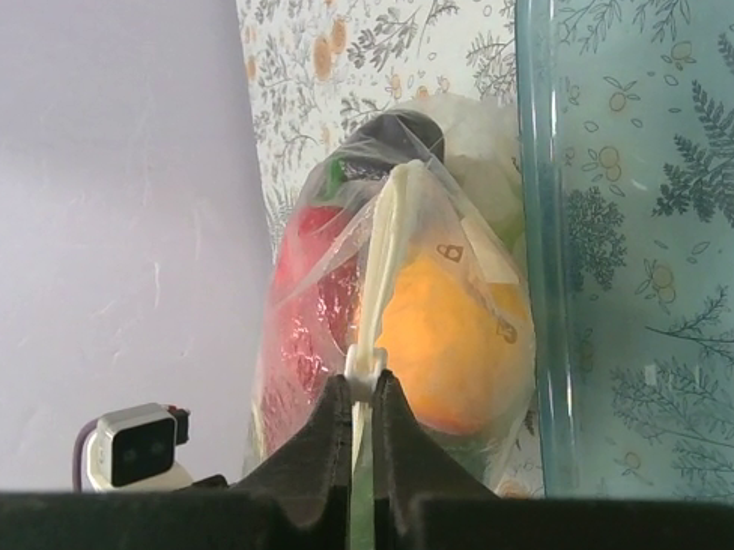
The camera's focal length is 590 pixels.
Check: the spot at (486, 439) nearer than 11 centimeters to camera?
No.

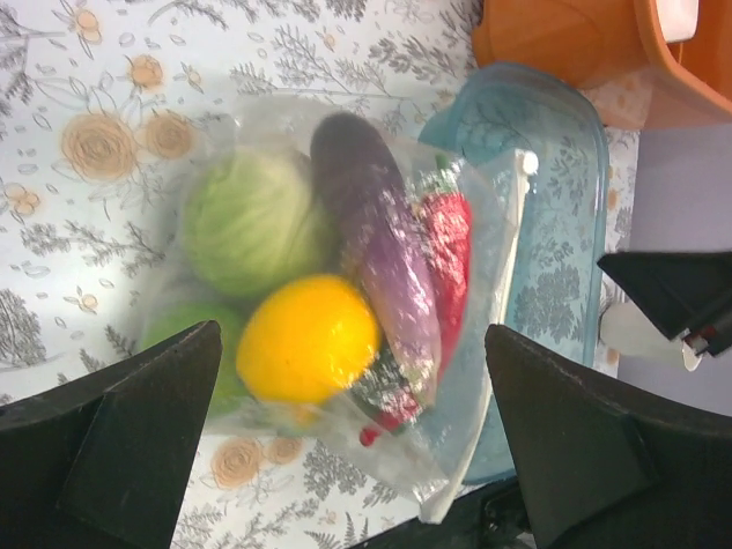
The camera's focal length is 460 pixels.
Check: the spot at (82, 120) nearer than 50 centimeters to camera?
Yes.

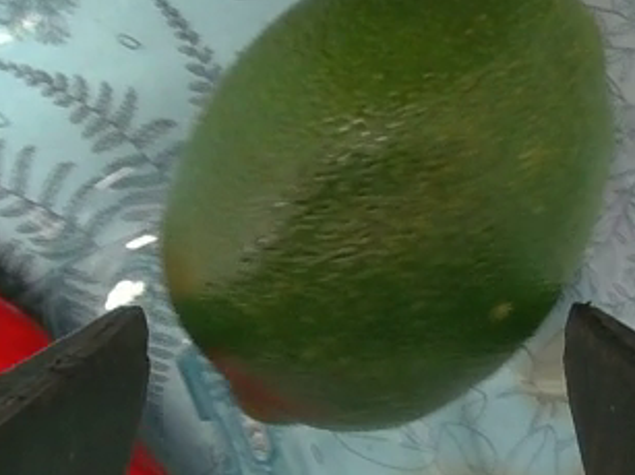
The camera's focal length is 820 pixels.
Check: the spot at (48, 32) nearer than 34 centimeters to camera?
Yes.

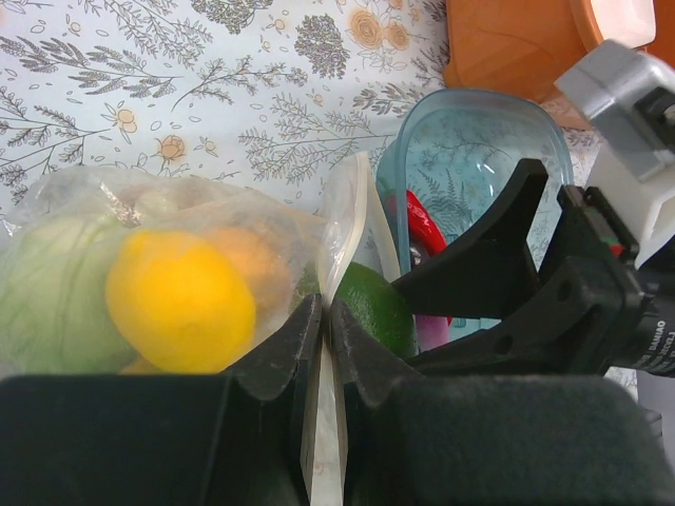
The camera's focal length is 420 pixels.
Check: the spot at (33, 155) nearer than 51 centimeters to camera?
Yes.

